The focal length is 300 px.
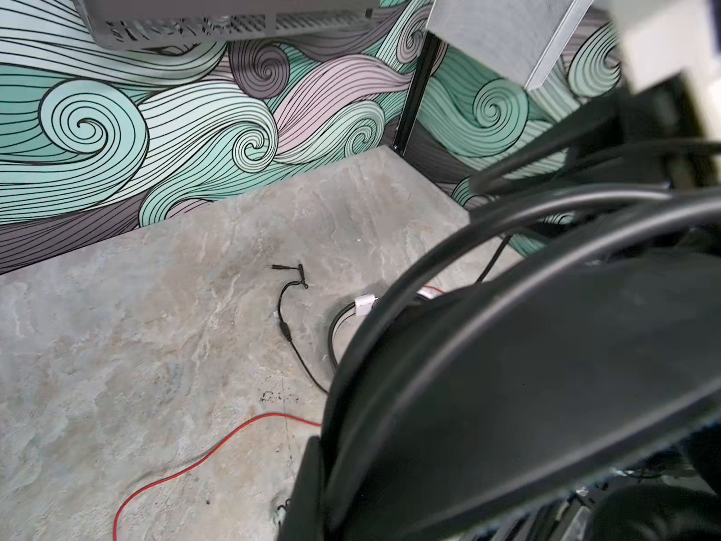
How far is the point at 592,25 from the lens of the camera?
599 mm

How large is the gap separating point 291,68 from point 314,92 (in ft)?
0.26

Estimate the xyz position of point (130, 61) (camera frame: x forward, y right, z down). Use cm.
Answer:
(43.9, -35.6, -30.2)

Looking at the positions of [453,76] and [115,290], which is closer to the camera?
[115,290]

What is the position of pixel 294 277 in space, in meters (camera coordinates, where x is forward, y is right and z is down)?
(0.589, -0.134, 0.013)

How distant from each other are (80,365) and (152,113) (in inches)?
15.94

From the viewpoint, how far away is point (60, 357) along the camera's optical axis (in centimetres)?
40.9

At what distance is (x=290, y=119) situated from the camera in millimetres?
695

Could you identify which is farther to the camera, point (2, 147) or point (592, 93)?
point (592, 93)

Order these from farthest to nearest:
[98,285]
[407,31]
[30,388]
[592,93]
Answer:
1. [407,31]
2. [592,93]
3. [98,285]
4. [30,388]

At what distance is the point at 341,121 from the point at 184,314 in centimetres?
58.8

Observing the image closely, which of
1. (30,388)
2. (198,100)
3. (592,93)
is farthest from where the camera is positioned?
(592,93)

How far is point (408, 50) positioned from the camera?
796mm

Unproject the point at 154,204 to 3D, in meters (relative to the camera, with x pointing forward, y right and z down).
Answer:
(0.595, -0.433, -0.129)

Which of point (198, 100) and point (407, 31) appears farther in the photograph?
point (407, 31)

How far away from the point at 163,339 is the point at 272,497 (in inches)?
11.06

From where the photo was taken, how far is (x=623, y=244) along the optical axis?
0.06 m

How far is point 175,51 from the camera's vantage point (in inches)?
18.53

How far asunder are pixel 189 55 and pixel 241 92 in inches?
4.24

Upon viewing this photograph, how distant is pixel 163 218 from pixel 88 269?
17.3 centimetres

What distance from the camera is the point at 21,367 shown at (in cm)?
39.0

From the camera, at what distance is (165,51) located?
1.514 feet

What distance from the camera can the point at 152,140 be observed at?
527 mm
